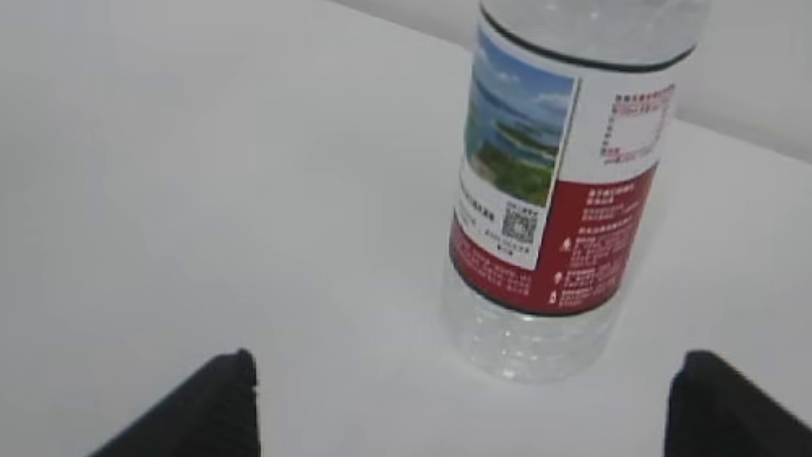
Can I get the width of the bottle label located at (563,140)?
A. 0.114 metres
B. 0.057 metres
B
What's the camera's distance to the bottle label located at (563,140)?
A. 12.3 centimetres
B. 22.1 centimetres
B
